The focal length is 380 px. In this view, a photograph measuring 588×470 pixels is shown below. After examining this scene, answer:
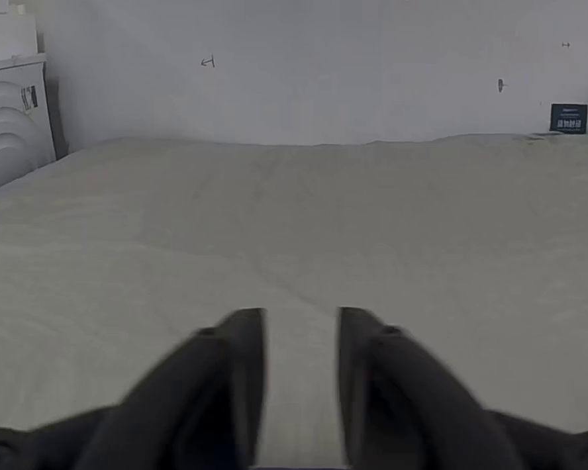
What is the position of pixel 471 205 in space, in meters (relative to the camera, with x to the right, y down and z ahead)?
(0.339, -0.045, 0.668)

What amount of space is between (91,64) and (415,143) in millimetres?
1167

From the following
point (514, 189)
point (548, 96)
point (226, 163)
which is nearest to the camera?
point (514, 189)

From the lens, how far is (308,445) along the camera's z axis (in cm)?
29.4

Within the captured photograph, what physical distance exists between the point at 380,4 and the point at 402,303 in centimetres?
96.1

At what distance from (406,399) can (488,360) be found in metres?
0.344

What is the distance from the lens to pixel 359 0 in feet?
3.217

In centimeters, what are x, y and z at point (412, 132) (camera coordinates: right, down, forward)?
(39.4, -32.8, 116.8)

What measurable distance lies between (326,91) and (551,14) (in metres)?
0.859

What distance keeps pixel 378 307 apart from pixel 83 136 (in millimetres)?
1313

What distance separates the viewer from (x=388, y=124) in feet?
3.811

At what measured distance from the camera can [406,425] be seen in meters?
0.074

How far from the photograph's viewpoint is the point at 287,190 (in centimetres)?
79.0

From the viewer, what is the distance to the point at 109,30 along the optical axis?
1075mm

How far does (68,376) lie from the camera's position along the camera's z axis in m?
0.340

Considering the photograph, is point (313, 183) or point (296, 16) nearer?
point (313, 183)

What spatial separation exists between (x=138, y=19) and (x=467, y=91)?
3.770ft

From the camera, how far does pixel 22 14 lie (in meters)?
0.917

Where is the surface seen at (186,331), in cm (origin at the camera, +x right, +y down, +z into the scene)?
(-12.1, 11.4, 41.6)

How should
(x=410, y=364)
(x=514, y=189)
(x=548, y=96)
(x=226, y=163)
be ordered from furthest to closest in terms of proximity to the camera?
(x=548, y=96) > (x=226, y=163) > (x=514, y=189) > (x=410, y=364)

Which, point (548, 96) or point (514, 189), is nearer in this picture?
point (514, 189)

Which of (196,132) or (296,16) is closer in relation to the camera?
(296,16)

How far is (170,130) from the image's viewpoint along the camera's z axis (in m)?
1.232
